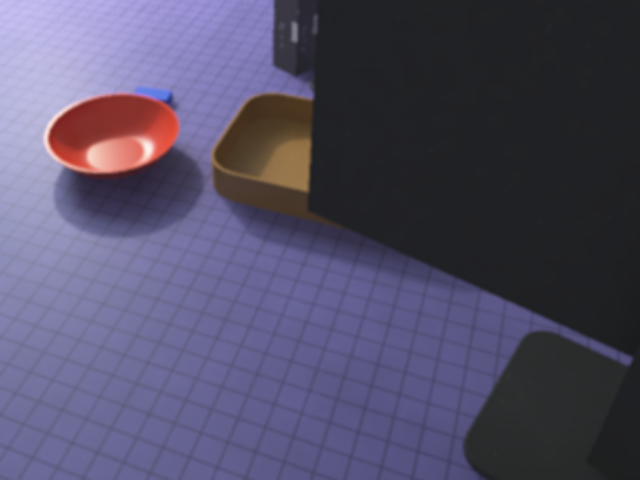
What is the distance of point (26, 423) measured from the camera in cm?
66.1

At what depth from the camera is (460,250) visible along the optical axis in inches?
25.50

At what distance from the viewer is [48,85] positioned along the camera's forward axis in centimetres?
104.4

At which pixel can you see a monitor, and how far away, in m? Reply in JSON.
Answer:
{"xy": [591, 124], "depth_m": 0.524}

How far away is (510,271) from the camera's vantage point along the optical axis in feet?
2.076

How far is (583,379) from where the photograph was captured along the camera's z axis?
732 mm

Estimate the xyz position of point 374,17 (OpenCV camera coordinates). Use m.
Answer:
(0.039, -0.159, 0.557)

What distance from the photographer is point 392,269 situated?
0.825 m

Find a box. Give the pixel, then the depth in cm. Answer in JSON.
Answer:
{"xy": [296, 7], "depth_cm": 101.0}

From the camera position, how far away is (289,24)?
103.5 cm

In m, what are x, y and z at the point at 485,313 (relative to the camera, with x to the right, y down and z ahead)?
(0.153, 0.067, 0.791)

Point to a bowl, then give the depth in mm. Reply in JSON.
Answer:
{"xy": [112, 136], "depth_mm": 958}

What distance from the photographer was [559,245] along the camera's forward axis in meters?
0.595

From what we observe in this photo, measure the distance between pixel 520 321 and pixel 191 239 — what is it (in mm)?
334
